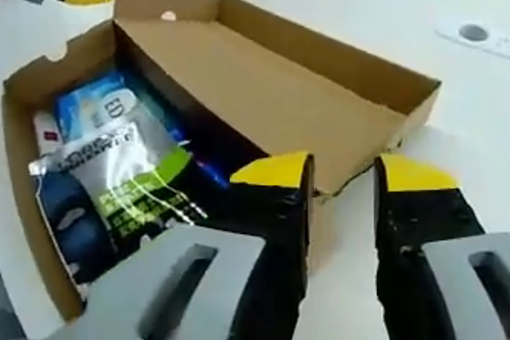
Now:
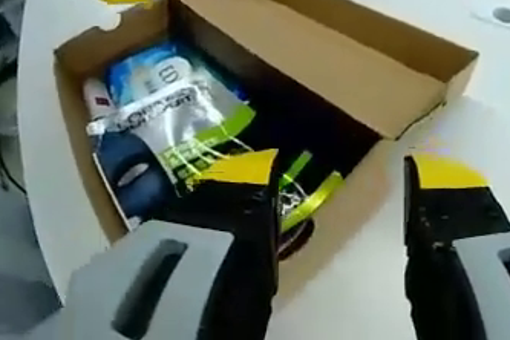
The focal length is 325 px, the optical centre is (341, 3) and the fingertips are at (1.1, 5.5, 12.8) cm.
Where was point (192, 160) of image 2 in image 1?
[130, 205]
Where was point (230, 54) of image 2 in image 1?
[172, 89]
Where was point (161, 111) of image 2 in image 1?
[100, 150]
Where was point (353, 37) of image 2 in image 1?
[306, 65]
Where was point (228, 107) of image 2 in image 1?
[164, 149]
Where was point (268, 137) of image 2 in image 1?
[204, 183]
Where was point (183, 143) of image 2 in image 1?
[119, 186]
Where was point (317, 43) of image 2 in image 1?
[264, 75]
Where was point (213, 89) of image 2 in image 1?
[152, 128]
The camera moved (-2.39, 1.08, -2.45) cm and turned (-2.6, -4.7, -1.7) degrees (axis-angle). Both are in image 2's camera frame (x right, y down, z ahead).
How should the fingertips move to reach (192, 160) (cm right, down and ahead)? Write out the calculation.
Same point in image 1: (130, 205)
Lens distortion: too large to triangulate
Depth ~ 17.0 cm
Right of the camera ~ -9.3 cm
Down from the camera ~ 9.8 cm
Offset = (right, down, depth) - fingertips = (-9.3, 9.8, 17.0) - (1.1, 5.5, 12.8) = (-10.4, 4.3, 4.2) cm
Between the fingers? no
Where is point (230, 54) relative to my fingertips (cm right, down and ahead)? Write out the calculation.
Same point in image 1: (172, 89)
Lens distortion: too large to triangulate
Depth ~ 25.6 cm
Right of the camera ~ -9.2 cm
Down from the camera ~ 4.2 cm
Offset = (right, down, depth) - fingertips = (-9.2, 4.2, 25.6) - (1.1, 5.5, 12.8) = (-10.3, -1.3, 12.8) cm
Between the fingers? no
